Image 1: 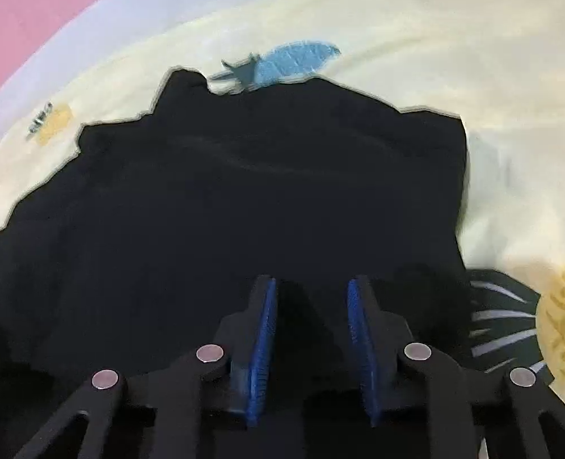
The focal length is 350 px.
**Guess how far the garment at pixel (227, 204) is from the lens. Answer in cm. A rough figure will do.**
About 21 cm

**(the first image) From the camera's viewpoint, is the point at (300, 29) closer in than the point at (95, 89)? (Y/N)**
Y

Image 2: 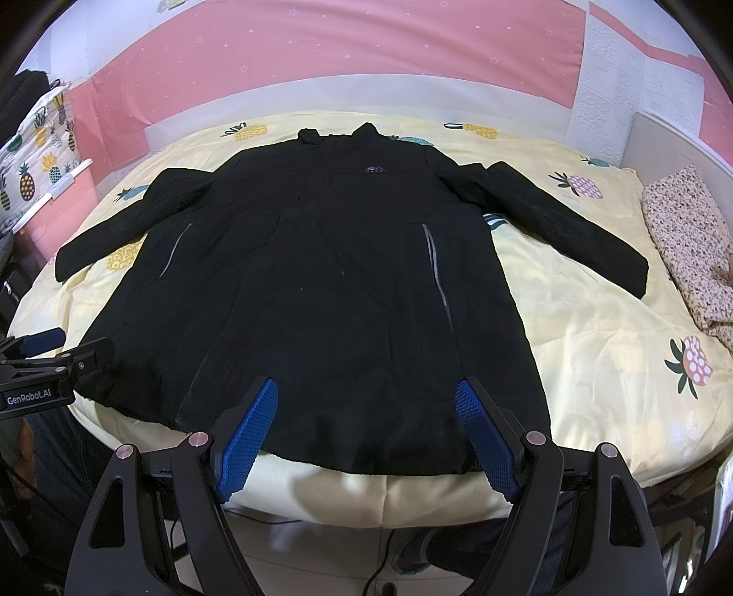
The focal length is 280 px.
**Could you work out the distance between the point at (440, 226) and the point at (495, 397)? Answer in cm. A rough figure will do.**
About 22 cm

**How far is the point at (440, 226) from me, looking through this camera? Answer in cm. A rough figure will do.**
About 34 cm

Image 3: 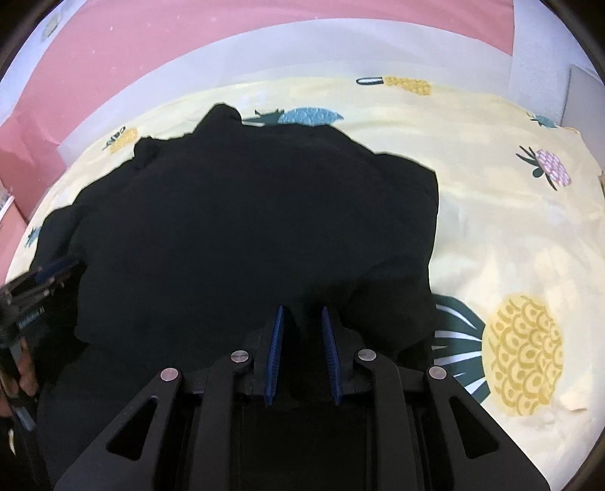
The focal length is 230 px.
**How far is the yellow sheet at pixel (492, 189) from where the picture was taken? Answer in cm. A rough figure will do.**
About 21 cm

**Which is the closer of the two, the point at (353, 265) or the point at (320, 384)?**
The point at (320, 384)

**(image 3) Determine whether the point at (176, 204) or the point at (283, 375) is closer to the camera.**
The point at (283, 375)

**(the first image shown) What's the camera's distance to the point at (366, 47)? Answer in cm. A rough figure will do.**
About 35 cm

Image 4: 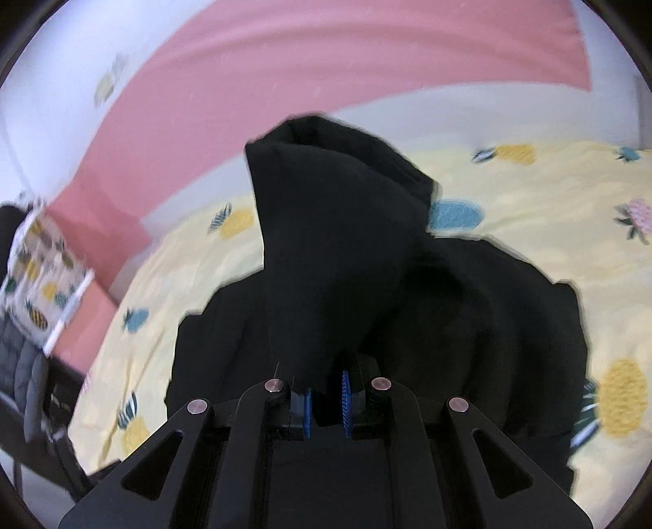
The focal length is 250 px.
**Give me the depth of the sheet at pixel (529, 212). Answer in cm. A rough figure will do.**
About 33 cm

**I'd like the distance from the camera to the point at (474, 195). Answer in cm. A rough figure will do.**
About 40 cm

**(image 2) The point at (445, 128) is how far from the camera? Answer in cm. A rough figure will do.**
About 71 cm

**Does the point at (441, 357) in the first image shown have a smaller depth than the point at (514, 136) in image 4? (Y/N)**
Y

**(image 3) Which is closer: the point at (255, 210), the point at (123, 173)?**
The point at (255, 210)

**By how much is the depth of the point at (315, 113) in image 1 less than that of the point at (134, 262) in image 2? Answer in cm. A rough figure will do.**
6 cm

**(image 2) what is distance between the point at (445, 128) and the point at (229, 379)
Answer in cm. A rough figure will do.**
About 87 cm

